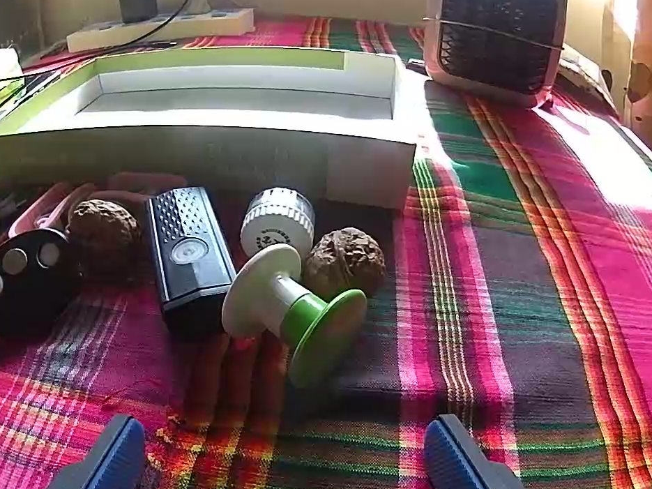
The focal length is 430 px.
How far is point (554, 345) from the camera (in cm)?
14.0
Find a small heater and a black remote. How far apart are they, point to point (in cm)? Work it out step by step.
Small heater: at (494, 9), depth ~ 24.5 cm
Black remote: at (188, 248), depth ~ 14.3 cm
Offset across the image ~ 29.3 cm
Depth offset = 24.5 - 14.3 = 10.2 cm
Distance = sqrt(offset across the image**2 + depth offset**2) = sqrt(29.3**2 + 10.2**2) = 31.0 cm
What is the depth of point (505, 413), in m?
0.12
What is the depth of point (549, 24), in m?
0.23
